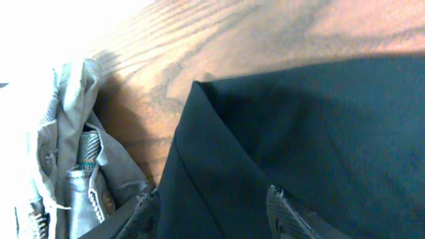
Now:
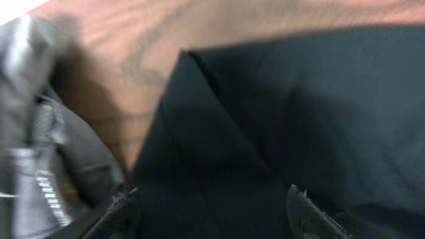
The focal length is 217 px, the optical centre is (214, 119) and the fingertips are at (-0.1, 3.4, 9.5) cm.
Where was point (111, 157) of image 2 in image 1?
[142, 175]
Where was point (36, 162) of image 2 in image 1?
[84, 181]
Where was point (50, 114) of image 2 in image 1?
[96, 141]
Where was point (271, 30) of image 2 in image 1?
[280, 61]
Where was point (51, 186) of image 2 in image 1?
[96, 201]
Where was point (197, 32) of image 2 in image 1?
[214, 64]
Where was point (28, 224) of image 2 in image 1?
[80, 231]
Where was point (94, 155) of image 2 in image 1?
[129, 174]
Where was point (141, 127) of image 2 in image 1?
[166, 149]
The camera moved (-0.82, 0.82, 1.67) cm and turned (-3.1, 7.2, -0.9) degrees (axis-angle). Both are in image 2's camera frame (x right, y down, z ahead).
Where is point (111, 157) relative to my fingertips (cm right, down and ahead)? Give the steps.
Same point in image 1: (142, 175)
Lens distortion: small
With the camera's turn undone = (142, 175) rotated by (3.1, -7.2, 0.9) degrees = (111, 164)
Shift in y = 164 - 157 = 7 px, too small to triangulate
Depth by eye: about 13.6 cm
Right of the camera = (x - centre x) * depth / focal length = (111 - 214) * 13.6 / 217 = -6.5 cm
Down from the camera = (y - centre y) * depth / focal length = (157 - 119) * 13.6 / 217 = 2.4 cm
From the fingertips = (right, down, depth) - fingertips = (-6.5, 2.4, 13.6) - (-0.1, 3.4, 9.5) = (-6.4, -1.0, 4.1) cm
Between the fingers? no
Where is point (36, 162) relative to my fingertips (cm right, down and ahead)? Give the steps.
Same point in image 1: (84, 181)
Lens distortion: small, but there's too little parallax to triangulate reliably
Depth by eye: about 9.3 cm
Right of the camera: about -7.8 cm
Down from the camera: about 1.9 cm
From the fingertips = (right, down, depth) - fingertips = (-7.8, 1.9, 9.3) - (-0.1, 3.4, 9.5) = (-7.7, -1.5, -0.2) cm
Between the fingers? no
